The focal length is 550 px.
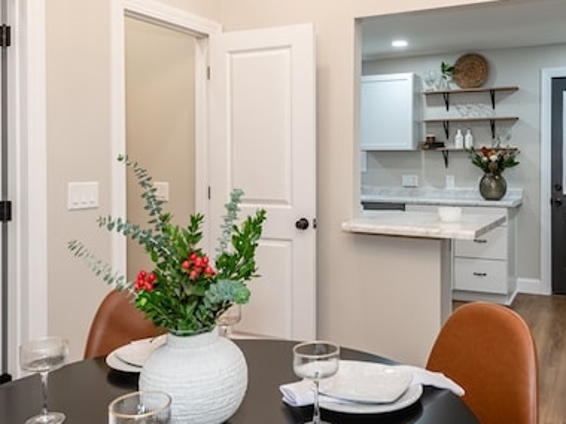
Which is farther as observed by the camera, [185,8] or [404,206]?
[404,206]

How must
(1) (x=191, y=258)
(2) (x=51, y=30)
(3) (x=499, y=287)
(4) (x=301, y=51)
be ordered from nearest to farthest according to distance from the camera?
(1) (x=191, y=258)
(2) (x=51, y=30)
(4) (x=301, y=51)
(3) (x=499, y=287)

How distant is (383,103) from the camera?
5.63m

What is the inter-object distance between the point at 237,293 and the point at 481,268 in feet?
14.2

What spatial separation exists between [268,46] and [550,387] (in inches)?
98.5

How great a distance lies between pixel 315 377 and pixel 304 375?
0.03 metres

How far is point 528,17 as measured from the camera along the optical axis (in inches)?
164

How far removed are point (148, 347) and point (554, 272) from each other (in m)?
4.78

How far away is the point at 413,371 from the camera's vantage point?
1.34 metres

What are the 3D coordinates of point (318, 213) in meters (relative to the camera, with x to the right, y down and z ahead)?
(0.20, 0.01, 3.17)

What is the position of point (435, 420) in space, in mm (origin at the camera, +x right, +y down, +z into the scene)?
(312, 422, 1136)

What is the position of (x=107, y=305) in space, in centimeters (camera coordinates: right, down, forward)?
(-56, 30, 187)

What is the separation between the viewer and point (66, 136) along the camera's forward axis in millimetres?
2500

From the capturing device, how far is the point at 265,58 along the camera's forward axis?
3.05 metres

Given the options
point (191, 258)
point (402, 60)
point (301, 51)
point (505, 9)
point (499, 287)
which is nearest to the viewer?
point (191, 258)

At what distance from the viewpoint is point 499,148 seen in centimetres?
540

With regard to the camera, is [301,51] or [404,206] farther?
[404,206]

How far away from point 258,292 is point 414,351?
0.92 meters

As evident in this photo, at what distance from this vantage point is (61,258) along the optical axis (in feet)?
8.24

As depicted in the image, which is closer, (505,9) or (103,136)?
(103,136)

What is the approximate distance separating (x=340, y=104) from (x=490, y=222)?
3.40 ft

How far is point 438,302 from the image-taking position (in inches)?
112

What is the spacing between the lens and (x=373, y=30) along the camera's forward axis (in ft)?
15.4
